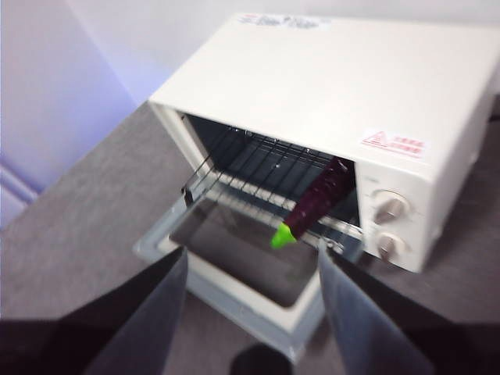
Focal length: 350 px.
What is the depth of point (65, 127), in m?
1.326
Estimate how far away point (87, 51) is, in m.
1.269
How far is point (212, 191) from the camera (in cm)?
58.7
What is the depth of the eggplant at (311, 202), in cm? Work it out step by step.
Real size ~ 3.5 cm
Opposite edges: (303, 195), (325, 215)
Apparent size = sqrt((325 - 303)**2 + (215 - 195)**2) = 30 px
Depth = focal length * real size / apparent size = 350 * 3.5 / 30 = 40.8 cm
